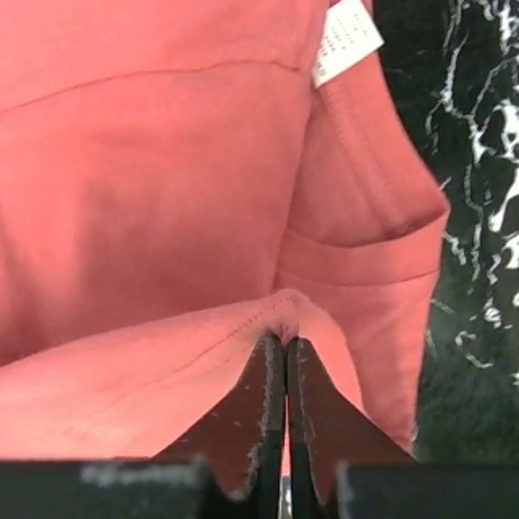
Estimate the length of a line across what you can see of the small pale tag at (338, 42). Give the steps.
Physical size ≈ 2.2 cm
Edges: (325, 22), (353, 65)
Size in the image = √((353 - 325)² + (65 - 22)²) = 51 px
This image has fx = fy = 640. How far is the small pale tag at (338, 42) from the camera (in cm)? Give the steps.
Depth = focal length × physical size / size in the image = 640 × 2.2 / 51 = 27.6 cm
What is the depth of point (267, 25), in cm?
26.5
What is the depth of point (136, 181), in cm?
28.1
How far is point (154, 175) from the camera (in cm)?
28.1
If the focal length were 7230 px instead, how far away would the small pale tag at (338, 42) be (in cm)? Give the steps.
Depth = focal length × physical size / size in the image = 7230 × 2.2 / 51 = 311.9 cm
